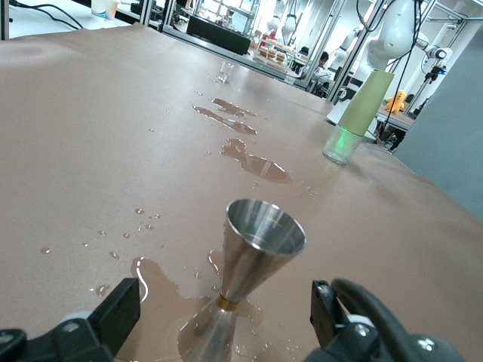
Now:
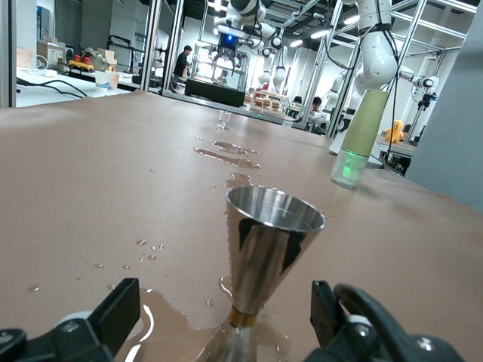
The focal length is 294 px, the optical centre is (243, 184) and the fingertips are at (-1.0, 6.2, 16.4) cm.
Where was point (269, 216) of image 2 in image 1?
[261, 226]
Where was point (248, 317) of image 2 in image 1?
[232, 304]
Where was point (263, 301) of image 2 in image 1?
[246, 294]
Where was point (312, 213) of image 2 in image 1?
[298, 232]
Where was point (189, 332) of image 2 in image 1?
[178, 301]
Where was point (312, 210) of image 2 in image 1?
[299, 229]
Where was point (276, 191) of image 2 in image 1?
[271, 204]
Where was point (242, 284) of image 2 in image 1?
[231, 281]
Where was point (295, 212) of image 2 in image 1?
[285, 226]
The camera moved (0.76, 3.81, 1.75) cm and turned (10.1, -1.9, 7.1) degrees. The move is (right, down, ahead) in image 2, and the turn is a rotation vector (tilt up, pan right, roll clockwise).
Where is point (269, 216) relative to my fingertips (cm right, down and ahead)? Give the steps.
Match in image 1: (261, 226)
Lens distortion: small
Without the rotation = (261, 226) rotated by (-10.1, 1.9, -7.1) degrees = (280, 278)
Shift in y = 278 - 216 = 62 px
Pixels from centre = 278 - 184 = 94 px
Depth = (focal length * move down - pixels from centre * move ahead) / shift = (294 * 3.81 - 94 * 1.75) / 62 = (1120.14 - 164.5) / 62 = 955.64 / 62 = 15.4 cm
Right of the camera = (x - centre x) * depth / focal length = (269 - 243) * 15.4 / 294 = 1.4 cm
Down from the camera = (y - centre y) * depth / focal length = (216 - 184) * 15.4 / 294 = 1.7 cm
From the fingertips = (right, down, depth) - fingertips = (1.4, 1.7, 15.4) - (-1.0, 6.2, 16.4) = (2.4, -4.5, -1.0) cm
Between the fingers? no
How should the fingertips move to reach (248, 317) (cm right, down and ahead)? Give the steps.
Match in image 1: (232, 304)
Lens distortion: small
Without the rotation = (232, 304) rotated by (-10.1, 1.9, -7.1) degrees = (261, 370)
Shift in y = 370 - 317 = 53 px
Pixels from centre = 370 - 184 = 186 px
Depth = (focal length * move down - pixels from centre * move ahead) / shift = (294 * 3.81 - 186 * 1.75) / 53 = (1120.14 - 325.5) / 53 = 794.64 / 53 = 15.0 cm
Right of the camera = (x - centre x) * depth / focal length = (248 - 243) * 15.0 / 294 = 0.3 cm
Down from the camera = (y - centre y) * depth / focal length = (317 - 184) * 15.0 / 294 = 6.8 cm
From the fingertips = (right, down, depth) - fingertips = (0.3, 6.8, 15.0) - (-1.0, 6.2, 16.4) = (1.3, 0.6, -1.4) cm
Between the fingers? yes
